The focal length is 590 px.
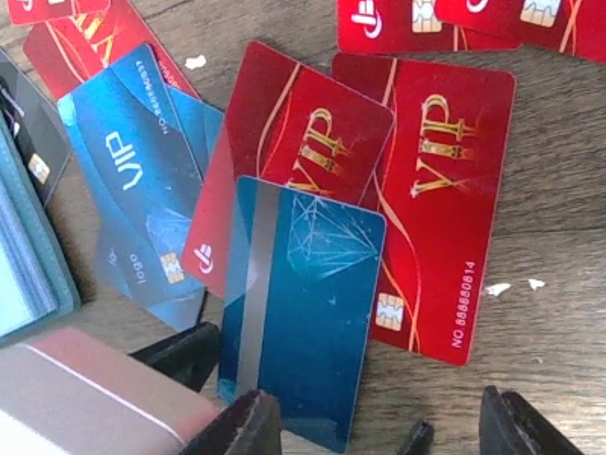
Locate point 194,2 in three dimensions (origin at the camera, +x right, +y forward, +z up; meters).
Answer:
(-0.035, 0.195, 0.073)

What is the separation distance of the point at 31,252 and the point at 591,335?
21.7 cm

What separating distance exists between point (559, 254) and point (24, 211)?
8.24 inches

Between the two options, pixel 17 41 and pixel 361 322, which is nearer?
pixel 361 322

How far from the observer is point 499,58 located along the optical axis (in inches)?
5.85

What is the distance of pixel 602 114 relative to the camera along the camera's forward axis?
0.138 m

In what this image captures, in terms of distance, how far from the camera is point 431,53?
0.157 m

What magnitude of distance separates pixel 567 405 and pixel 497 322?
0.030m

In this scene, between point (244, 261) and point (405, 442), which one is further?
point (244, 261)

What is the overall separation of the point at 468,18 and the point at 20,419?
0.131 metres

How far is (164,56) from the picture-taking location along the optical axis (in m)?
0.206

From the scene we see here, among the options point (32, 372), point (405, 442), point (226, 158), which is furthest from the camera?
point (226, 158)

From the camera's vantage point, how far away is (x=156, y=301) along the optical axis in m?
0.232

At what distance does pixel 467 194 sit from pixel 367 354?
63 mm

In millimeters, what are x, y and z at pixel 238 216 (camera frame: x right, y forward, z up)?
(-21, 201, 4)

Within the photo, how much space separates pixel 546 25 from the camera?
0.140m

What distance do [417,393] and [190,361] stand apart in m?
0.074

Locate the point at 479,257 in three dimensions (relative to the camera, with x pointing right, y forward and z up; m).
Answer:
(0.050, 0.162, -0.008)

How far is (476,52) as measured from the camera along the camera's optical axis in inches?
5.95

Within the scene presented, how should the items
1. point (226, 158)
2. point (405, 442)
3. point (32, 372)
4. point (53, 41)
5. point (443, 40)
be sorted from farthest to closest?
1. point (53, 41)
2. point (226, 158)
3. point (405, 442)
4. point (443, 40)
5. point (32, 372)

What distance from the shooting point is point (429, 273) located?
0.171 meters

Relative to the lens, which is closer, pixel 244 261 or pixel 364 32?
pixel 364 32

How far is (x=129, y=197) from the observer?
0.745 feet
